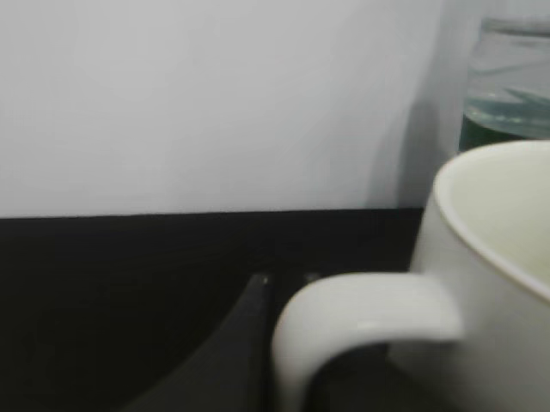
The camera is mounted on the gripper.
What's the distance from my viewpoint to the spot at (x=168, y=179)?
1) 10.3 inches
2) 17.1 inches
1
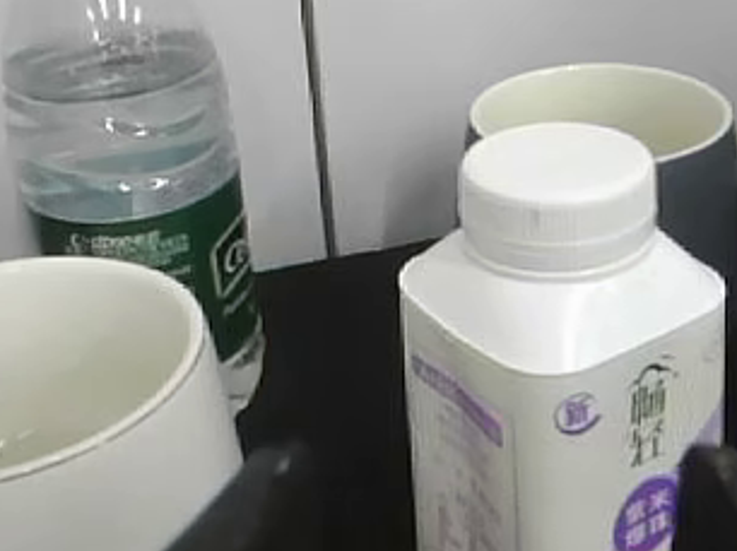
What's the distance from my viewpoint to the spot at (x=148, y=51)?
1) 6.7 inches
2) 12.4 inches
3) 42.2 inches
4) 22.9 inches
2
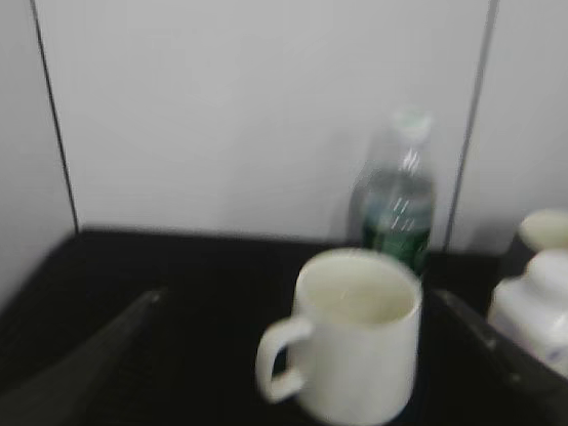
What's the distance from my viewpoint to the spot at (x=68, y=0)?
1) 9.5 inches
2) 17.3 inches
2
